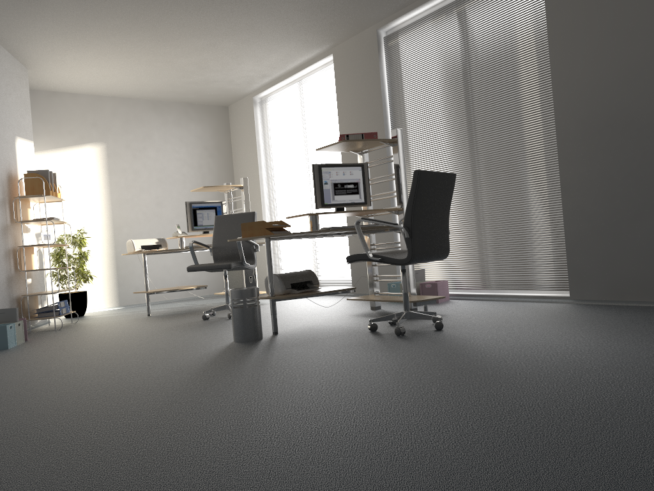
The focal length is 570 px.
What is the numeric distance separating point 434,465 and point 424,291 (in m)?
3.92

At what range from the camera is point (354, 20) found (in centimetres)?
604

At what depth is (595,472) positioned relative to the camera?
4.59 ft

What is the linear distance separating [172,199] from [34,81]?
2.36 meters

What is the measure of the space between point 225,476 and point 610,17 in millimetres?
4196

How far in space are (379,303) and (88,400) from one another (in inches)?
120

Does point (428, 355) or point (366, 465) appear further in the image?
point (428, 355)

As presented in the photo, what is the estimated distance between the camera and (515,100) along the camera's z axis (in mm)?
4922

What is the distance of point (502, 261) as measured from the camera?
5.13 metres

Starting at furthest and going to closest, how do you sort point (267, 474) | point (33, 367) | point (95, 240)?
point (95, 240) → point (33, 367) → point (267, 474)

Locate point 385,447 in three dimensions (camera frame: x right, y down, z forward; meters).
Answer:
(0.17, 0.60, 1.69)

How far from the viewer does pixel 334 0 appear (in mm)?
5496

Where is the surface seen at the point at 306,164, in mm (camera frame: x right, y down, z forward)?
(-273, -1098, 7698)

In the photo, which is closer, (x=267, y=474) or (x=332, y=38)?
(x=267, y=474)

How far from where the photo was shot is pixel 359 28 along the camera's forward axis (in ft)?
20.6

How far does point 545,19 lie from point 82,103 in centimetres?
603

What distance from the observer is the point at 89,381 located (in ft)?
9.95

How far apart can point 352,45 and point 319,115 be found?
3.47ft

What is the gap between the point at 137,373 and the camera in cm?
315

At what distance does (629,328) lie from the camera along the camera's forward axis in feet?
10.7

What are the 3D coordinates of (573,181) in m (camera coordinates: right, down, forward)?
(1.94, -0.51, 4.47)

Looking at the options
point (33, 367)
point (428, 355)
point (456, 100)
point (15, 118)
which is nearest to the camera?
point (428, 355)

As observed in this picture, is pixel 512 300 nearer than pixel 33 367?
No
